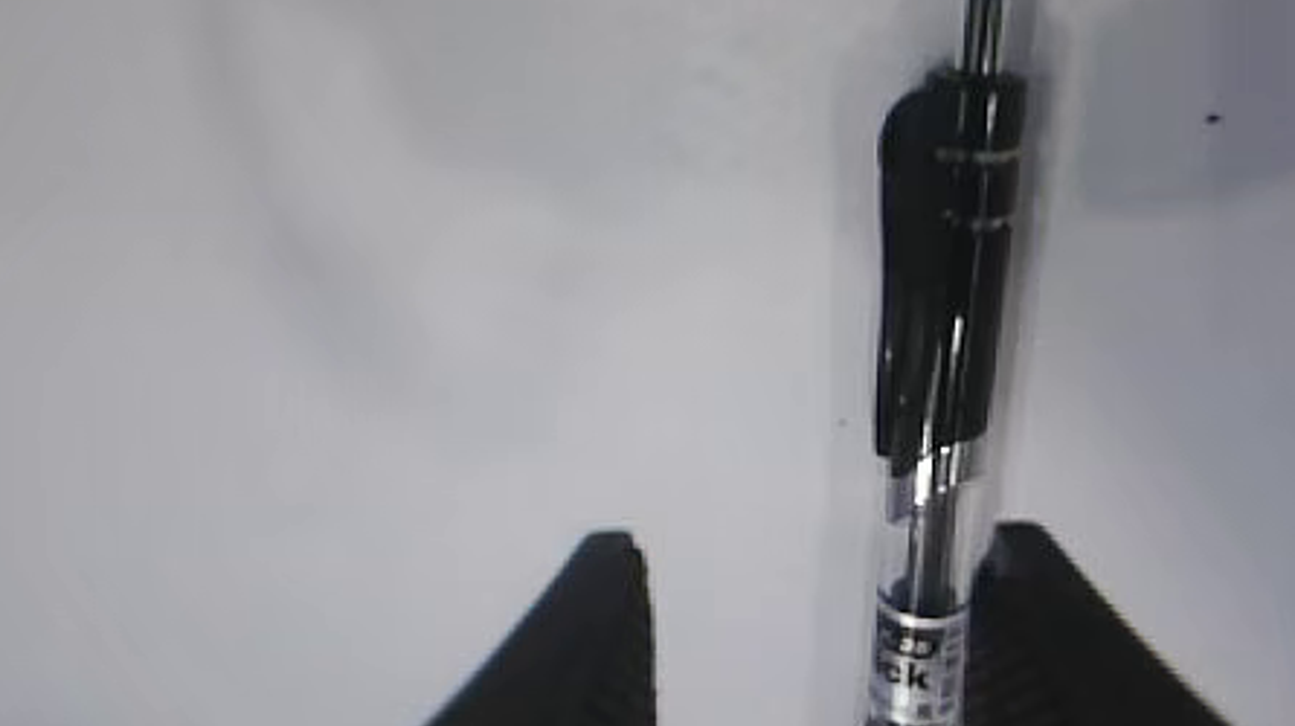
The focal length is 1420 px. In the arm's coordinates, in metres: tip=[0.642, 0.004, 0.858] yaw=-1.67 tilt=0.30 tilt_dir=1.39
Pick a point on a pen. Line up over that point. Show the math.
Pen: at (953, 129)
Spot straight below the gripper: (916, 327)
Error right in the image ~ 0.003 m
Error up in the image ~ 0.023 m
Image right, in the arm's axes = (cos(yaw), sin(yaw)) = (cos(-1.67), sin(-1.67)) = (-0.099, -0.995)
Image up, in the arm's axes = (-sin(yaw), cos(yaw)) = (0.995, -0.099)
Move = error right * image right + error up * image up = 0.003 * (-0.099, -0.995) + 0.023 * (0.995, -0.099) = (0.023, -0.005) m
Goal = tip + move = (0.642, 0.004) + (0.023, -0.005) = (0.665, -0.001) m
Distance to move = sqrt(0.023**2 + (-0.005)**2) = 0.024 m
Lined up before moving (within 0.02 m)? 0.024 >= 0.02, so no
